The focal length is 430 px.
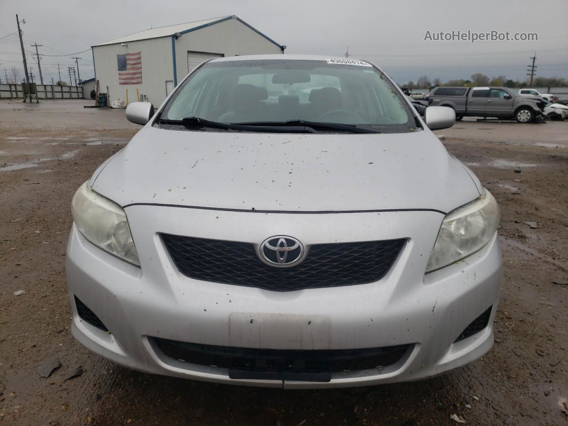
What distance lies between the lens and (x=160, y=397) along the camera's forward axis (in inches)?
76.8

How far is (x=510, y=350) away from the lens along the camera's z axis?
2367 millimetres

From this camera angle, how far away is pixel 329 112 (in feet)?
8.68

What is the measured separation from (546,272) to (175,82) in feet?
84.4

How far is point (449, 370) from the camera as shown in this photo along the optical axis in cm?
164

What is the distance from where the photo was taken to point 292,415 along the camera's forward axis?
186cm

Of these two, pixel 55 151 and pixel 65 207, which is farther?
pixel 55 151

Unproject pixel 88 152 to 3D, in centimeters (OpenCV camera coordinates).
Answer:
(-391, -120, 864)

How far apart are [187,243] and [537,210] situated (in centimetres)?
478

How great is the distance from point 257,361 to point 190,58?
28.2 metres

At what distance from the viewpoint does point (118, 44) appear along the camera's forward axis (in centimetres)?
3027

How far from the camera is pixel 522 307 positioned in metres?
2.84

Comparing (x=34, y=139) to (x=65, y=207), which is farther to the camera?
(x=34, y=139)

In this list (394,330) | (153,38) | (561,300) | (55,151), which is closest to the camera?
(394,330)

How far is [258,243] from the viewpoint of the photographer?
1515mm

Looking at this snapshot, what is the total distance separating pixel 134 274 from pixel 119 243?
161 millimetres

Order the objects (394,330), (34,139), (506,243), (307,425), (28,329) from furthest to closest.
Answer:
(34,139) > (506,243) > (28,329) > (307,425) > (394,330)

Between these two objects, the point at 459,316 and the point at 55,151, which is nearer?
the point at 459,316

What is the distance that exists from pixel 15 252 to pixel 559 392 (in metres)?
3.88

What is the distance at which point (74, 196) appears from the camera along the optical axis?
6.76ft

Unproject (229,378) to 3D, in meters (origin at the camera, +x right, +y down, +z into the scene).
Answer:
(-0.19, 0.59, 1.53)

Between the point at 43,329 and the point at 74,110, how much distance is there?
2876cm

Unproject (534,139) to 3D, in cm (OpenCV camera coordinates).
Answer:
(776, -229, 1339)
